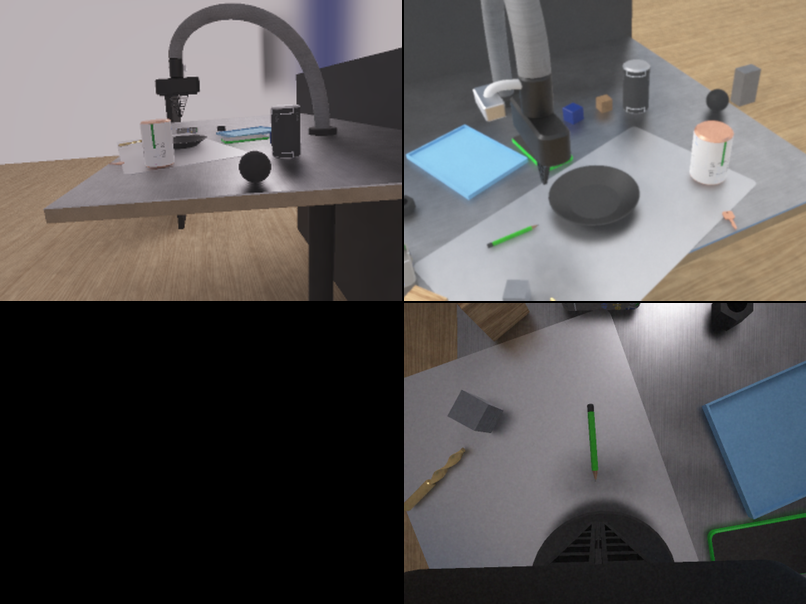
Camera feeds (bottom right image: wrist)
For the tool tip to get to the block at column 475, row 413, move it 13.3 centimetres left, 9.9 centimetres up and 6.6 centimetres forward.
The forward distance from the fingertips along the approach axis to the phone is 7.9 centimetres.
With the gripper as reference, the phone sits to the right.
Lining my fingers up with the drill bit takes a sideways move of 20.0 centimetres left.
